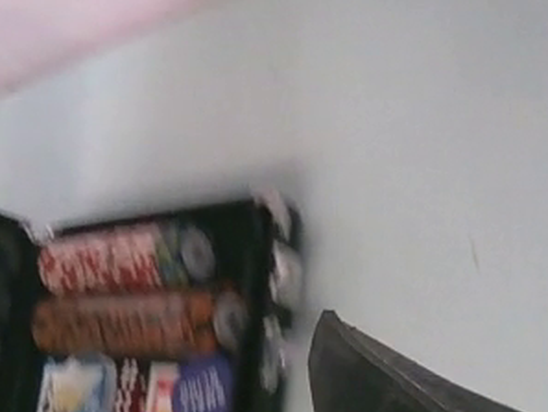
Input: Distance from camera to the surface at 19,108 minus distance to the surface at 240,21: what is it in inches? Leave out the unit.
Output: 5.2
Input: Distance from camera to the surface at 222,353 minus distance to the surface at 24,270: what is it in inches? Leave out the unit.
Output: -4.3
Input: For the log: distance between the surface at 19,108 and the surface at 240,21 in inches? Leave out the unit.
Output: 10.0
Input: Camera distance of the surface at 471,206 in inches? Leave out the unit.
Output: 17.6
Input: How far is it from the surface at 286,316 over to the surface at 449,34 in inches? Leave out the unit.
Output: 7.4
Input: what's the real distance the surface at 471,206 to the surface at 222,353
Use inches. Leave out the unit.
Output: 6.1
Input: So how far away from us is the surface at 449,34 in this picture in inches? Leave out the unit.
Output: 19.5
